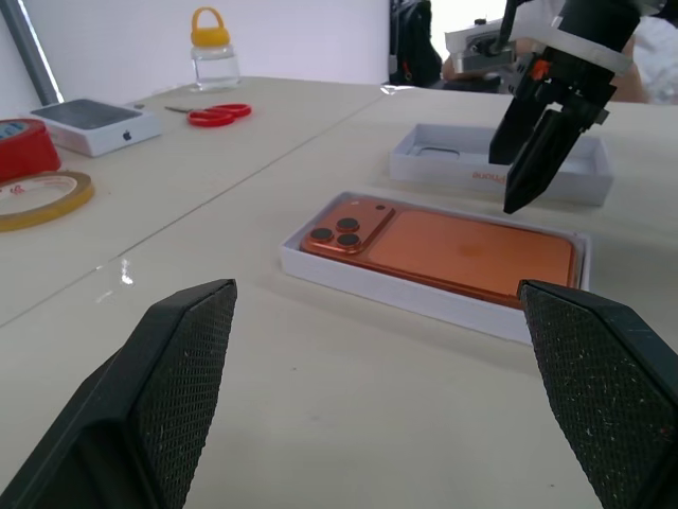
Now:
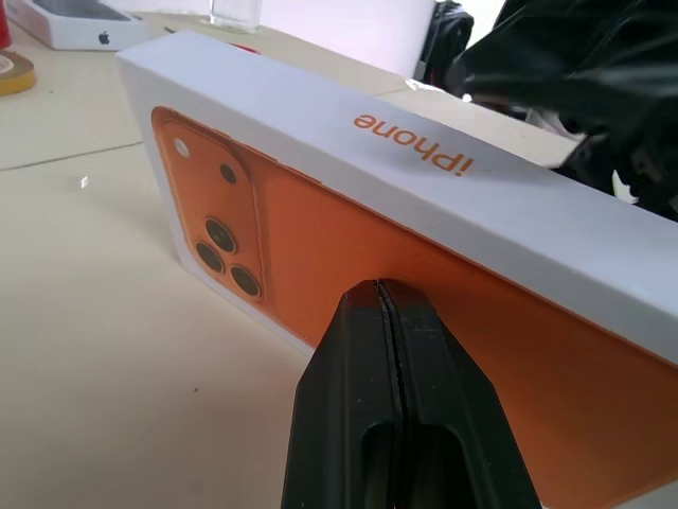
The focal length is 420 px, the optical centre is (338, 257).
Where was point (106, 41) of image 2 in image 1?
[129, 137]
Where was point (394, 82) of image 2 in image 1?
[371, 91]
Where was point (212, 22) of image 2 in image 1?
[201, 89]
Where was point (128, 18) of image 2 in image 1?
[139, 112]
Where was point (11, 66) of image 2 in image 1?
[75, 183]
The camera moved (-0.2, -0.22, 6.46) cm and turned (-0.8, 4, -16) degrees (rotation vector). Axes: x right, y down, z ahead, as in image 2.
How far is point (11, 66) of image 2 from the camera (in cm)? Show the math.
Same point in image 1: (75, 183)
Lens distortion: too large to triangulate
Estimated depth ≈ 30.1 cm
